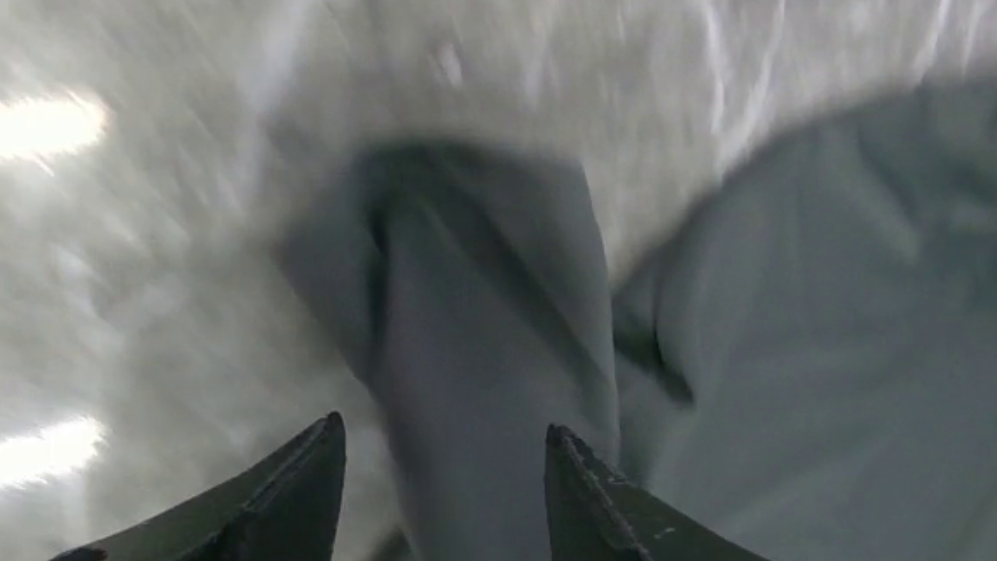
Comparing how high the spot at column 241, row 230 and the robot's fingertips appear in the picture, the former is higher.
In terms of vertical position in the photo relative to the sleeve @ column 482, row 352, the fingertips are further down.
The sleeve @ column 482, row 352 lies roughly 0.07m from the fingertips.
